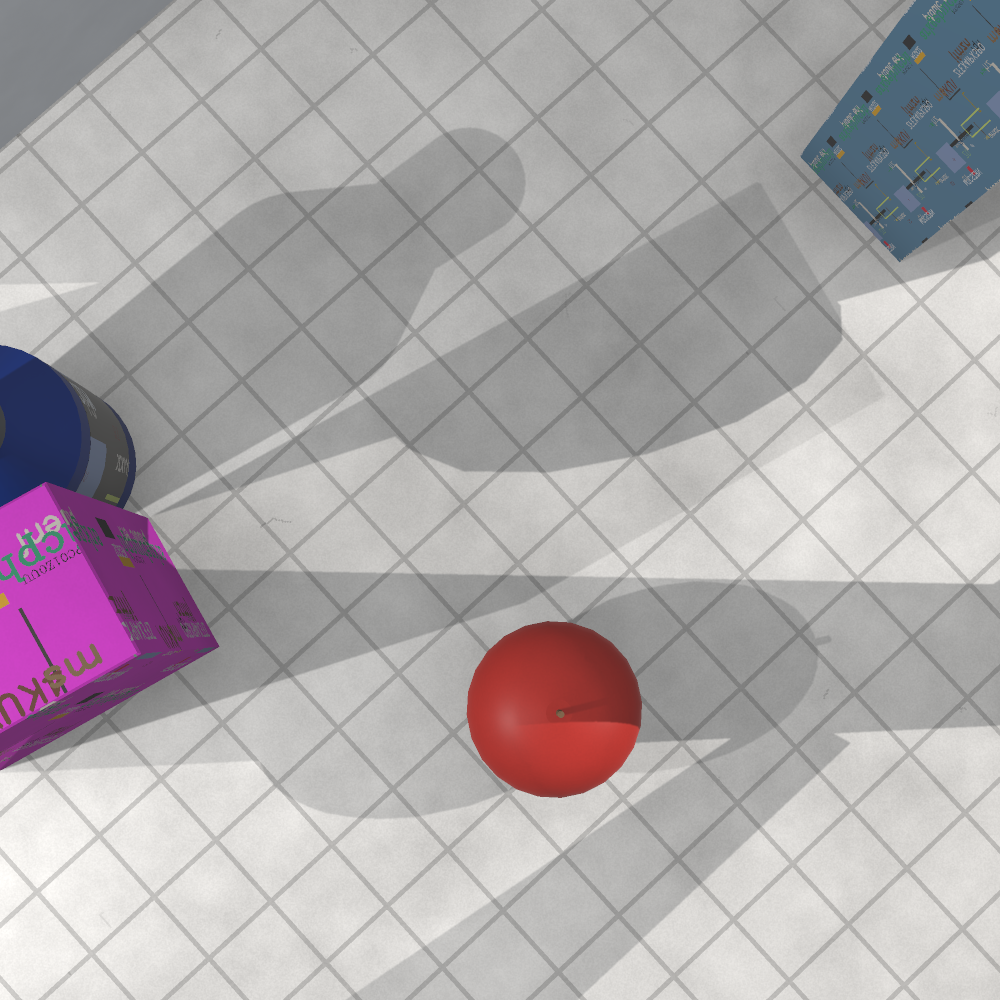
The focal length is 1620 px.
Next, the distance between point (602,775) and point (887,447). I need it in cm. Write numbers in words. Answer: Nineteen centimetres.
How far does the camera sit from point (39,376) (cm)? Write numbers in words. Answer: Fifty-six centimetres.
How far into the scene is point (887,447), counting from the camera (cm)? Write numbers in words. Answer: Sixty-seven centimetres.
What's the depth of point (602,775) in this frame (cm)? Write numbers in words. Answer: Sixty-one centimetres.
